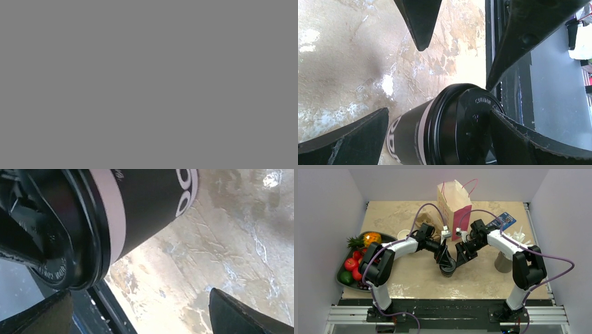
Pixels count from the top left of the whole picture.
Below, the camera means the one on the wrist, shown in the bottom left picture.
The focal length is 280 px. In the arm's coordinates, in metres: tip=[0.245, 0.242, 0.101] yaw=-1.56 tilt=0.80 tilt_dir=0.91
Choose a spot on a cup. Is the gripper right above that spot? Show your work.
Cup: at (122, 195)
Going straight down, the gripper lands at: (216, 247)
Gap right in the picture ~ -0.010 m
Gap up in the picture ~ 0.053 m
Picture right, in the arm's axes = (cos(yaw), sin(yaw)) = (cos(-1.56), sin(-1.56)) = (0.011, -1.000)
Picture up, in the arm's axes = (-sin(yaw), cos(yaw)) = (1.000, 0.011)
Move = gap right * picture right + gap up * picture up = -0.010 * (0.011, -1.000) + 0.053 * (1.000, 0.011) = (0.053, 0.011) m
New position = tip + move = (0.245, 0.242) + (0.053, 0.011) = (0.298, 0.253) m
Length of the move = sqrt(0.053**2 + 0.011**2) = 0.054 m
Lined up (within 0.02 m)? 0.054 >= 0.02, so no
